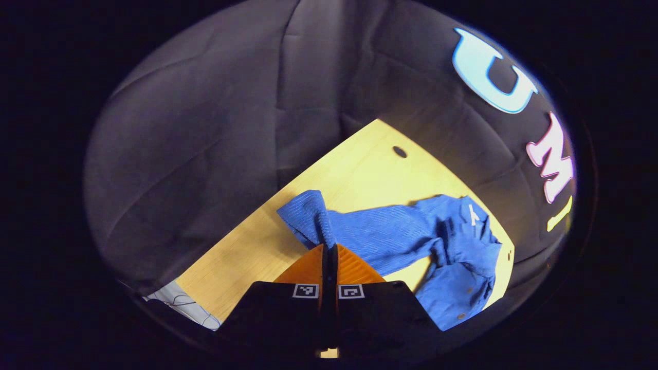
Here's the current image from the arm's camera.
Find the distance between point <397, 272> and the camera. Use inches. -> Point <397, 272> is at a depth of 9.7 inches.
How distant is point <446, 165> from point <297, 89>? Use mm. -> The straight-line distance between point <297, 89> and point <446, 165> is 571 millimetres.
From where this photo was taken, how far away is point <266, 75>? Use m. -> Point <266, 75> is at a depth of 0.317 metres.
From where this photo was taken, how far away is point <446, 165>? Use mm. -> The range from the camera to point <446, 165> is 467 millimetres.
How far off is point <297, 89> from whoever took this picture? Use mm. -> From the viewpoint of this photo, point <297, 89> is 404 millimetres away.
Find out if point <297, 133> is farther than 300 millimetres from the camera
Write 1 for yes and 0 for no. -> 1
